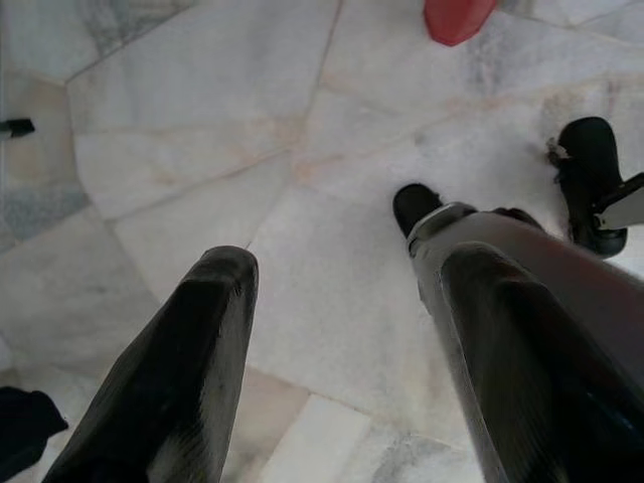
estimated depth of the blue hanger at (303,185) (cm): no blue hanger in this image
pixel of the marble floor: (202,132)
pixel (267,359) camera depth (cm): 67.1
